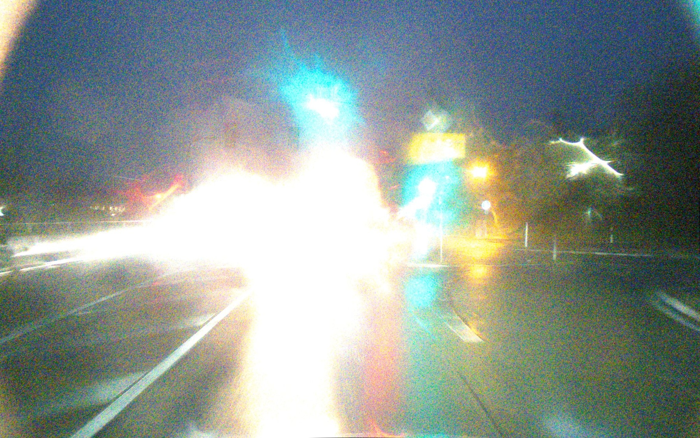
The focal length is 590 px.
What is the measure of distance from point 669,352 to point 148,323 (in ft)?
21.8

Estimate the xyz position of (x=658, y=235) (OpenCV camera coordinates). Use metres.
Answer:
(19.62, 1.21, 38.19)

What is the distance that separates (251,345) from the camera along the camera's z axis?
276 inches

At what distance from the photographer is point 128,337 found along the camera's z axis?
7360 millimetres

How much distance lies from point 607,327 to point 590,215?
36.4m

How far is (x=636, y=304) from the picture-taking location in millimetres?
10570

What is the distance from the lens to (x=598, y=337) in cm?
777

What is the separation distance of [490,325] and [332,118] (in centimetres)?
1559

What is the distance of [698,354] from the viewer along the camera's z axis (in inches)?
267

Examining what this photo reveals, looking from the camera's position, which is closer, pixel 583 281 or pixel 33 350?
pixel 33 350

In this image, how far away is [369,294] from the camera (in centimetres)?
1234

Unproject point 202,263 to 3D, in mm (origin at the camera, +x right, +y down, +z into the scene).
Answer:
(-4740, 1415, 18189)

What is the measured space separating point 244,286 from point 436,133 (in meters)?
12.5

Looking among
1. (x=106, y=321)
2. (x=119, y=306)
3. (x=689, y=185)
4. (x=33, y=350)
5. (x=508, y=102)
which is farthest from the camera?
(x=689, y=185)

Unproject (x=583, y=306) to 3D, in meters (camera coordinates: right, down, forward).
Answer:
(3.96, 1.51, 10.25)

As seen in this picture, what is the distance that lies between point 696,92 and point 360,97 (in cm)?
3538

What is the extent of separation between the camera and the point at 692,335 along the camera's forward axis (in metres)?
7.91

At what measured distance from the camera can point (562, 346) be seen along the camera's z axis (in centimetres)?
728

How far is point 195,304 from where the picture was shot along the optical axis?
32.7 feet

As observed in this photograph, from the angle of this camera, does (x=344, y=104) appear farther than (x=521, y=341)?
Yes

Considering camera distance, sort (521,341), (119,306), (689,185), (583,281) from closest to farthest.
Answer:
(521,341) → (119,306) → (583,281) → (689,185)

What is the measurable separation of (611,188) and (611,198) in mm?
1554

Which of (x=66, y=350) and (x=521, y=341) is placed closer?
(x=66, y=350)
